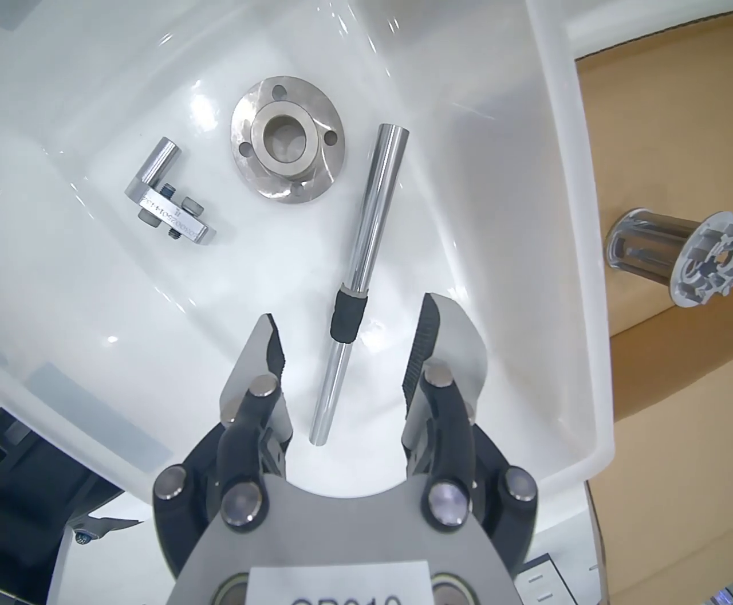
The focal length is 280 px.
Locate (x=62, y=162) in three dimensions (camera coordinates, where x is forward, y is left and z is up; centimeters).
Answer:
(13.3, 15.6, 7.2)

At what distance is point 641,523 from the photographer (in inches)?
8.06

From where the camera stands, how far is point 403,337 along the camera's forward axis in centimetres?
20.7

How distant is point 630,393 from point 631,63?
218 millimetres

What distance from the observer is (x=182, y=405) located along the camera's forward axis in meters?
0.210

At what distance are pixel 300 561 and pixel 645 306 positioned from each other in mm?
313

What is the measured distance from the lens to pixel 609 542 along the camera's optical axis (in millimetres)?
208

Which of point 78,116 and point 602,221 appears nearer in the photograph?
point 78,116

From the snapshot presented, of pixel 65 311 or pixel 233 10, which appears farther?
pixel 65 311

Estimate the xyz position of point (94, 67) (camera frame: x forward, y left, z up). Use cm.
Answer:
(11.7, 12.6, 11.1)

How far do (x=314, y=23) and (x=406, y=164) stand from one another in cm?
8.0

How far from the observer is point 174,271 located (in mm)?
167

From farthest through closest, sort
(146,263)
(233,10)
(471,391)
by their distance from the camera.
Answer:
(146,263)
(233,10)
(471,391)

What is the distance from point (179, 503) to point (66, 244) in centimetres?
17.1

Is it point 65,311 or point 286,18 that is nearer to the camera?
point 286,18

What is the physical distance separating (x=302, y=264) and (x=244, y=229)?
1.54 inches

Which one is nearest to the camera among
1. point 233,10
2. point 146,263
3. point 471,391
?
point 471,391

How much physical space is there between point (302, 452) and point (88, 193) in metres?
0.242

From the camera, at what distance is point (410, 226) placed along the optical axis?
0.560 ft

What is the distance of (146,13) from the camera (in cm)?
11.0

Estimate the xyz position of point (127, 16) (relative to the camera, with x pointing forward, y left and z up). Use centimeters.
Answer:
(11.0, 10.6, 13.0)

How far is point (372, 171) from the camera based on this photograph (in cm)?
15.0

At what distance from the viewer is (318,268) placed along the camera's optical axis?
0.580ft
